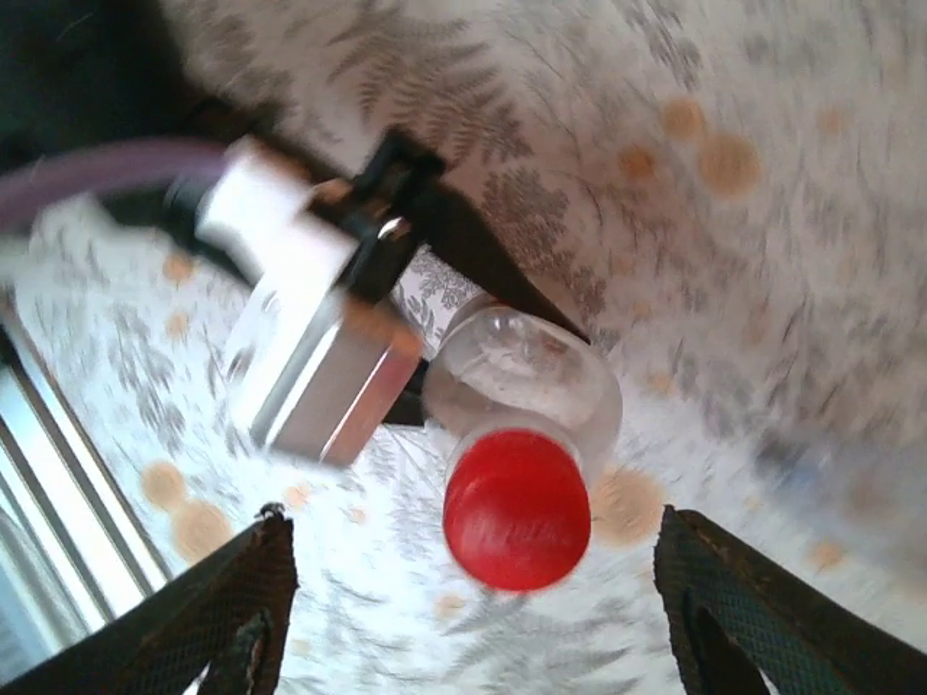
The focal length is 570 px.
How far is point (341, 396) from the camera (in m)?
0.124
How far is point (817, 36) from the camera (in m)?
0.349
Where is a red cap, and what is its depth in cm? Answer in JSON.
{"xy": [516, 503], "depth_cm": 10.5}
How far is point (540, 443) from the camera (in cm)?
11.3
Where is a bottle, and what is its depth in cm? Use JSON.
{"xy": [519, 397], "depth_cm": 15.0}
